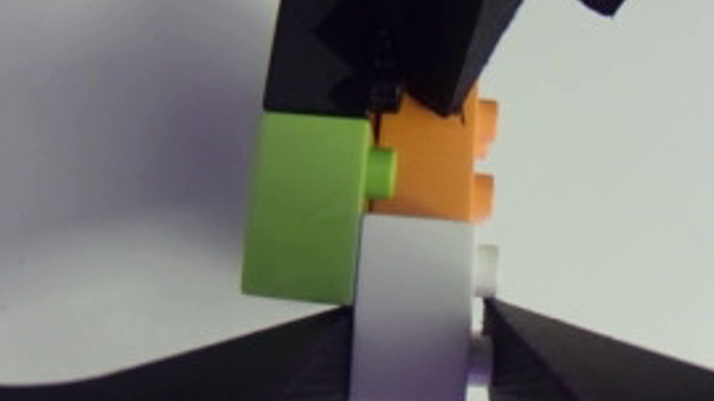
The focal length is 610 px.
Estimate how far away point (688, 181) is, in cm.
30.9
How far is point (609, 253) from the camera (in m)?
0.255
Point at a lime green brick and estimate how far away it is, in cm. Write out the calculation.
Location: (322, 165)
Edges: (249, 201), (363, 213)
Apparent size = √((363 - 249)² + (213 - 201)²) = 115 px
Physical size ≈ 2.2 cm
Depth = focal length × physical size / apparent size = 610 × 2.2 / 115 = 11.7 cm
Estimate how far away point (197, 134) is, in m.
0.171
